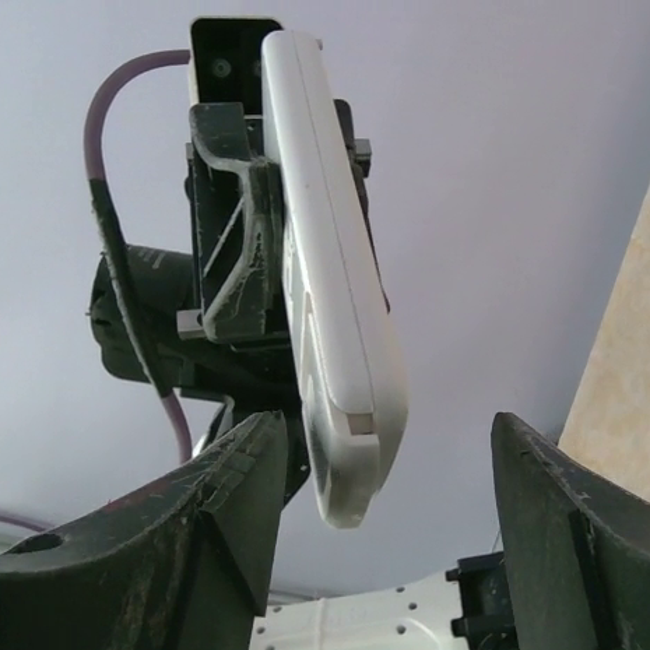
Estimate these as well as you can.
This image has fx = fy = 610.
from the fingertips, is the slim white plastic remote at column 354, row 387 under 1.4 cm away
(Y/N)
N
